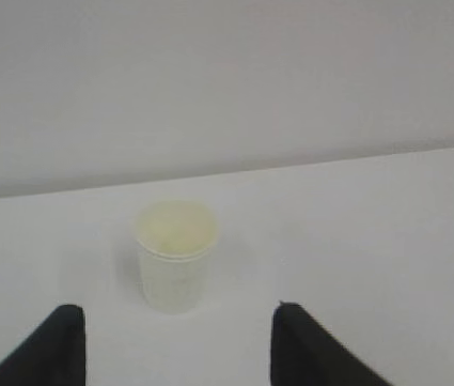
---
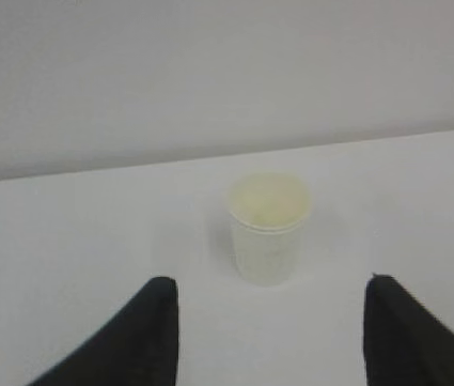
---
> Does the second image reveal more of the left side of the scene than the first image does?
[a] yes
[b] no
a
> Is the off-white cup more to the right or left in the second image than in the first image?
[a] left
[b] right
b
